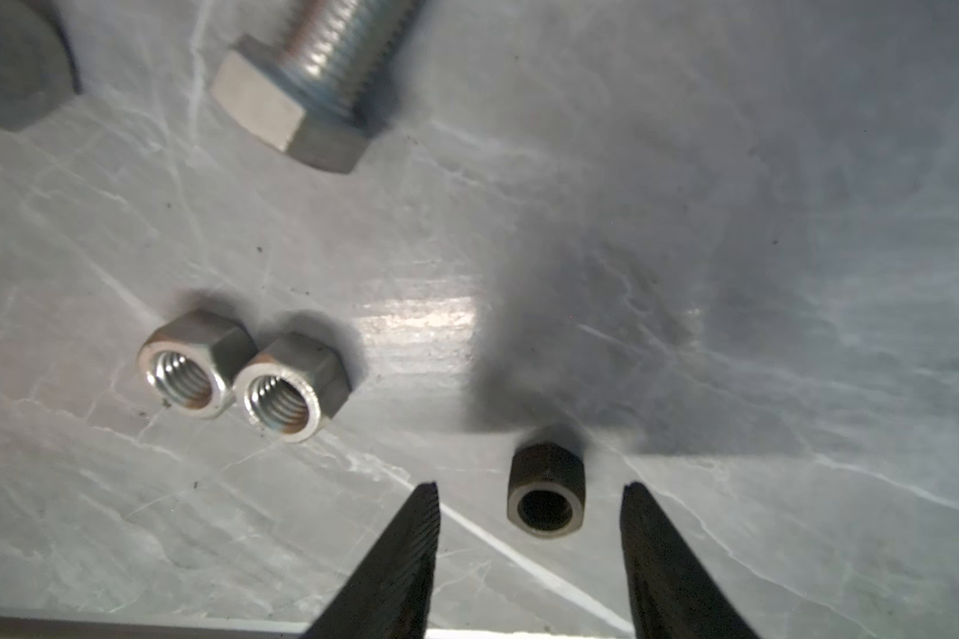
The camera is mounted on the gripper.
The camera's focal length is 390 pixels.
[request] If a spotlight sweeping sideways lit the black nut located at (548, 471) first and then the silver screw located at (292, 89), which way was it moving, right or left?
[reply] Left.
[request] Compared with the silver nut located at (191, 357), does the silver screw located at (292, 89) need the focus ring turned more toward minimum focus?
[reply] Yes.
[request] If the box drawn around the silver nut located at (191, 357) is expanded until it covers the black nut located at (548, 471) too, which vertical edge of the box stays where it was, the right or left one?
[reply] Left.
[request] Ranking the objects by how close they appear to the image's bottom edge, closest first, does the silver screw located at (292, 89) rank above the silver nut located at (191, 357)?
[reply] No.
[request] Which thirds line could the silver nut located at (191, 357) reach without crossing the centre of the frame: left or right?
[reply] Left.
